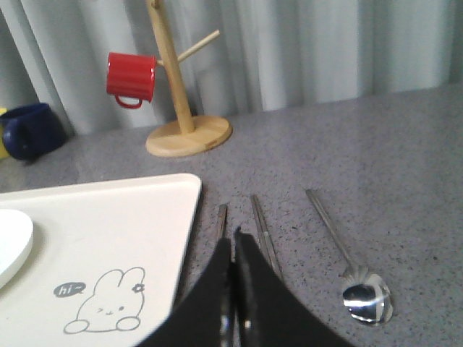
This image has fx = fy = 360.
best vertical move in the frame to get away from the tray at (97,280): up
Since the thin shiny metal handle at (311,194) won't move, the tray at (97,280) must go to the right in the image to meet it.
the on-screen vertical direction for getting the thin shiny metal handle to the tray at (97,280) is down
